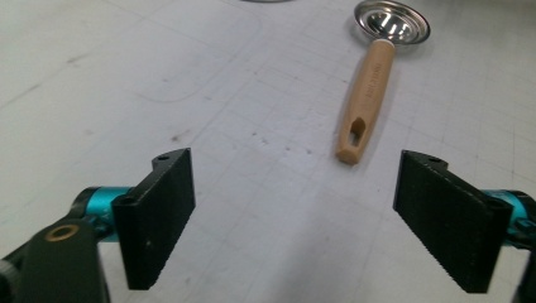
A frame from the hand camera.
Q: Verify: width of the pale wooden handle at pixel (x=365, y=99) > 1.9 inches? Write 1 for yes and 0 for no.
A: 0
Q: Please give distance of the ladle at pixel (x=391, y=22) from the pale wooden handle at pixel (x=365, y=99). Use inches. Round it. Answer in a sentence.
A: The distance of the ladle at pixel (x=391, y=22) from the pale wooden handle at pixel (x=365, y=99) is about 5 inches.
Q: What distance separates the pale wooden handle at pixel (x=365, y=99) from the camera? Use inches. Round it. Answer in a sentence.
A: The distance from the camera to the pale wooden handle at pixel (x=365, y=99) is 8 inches.
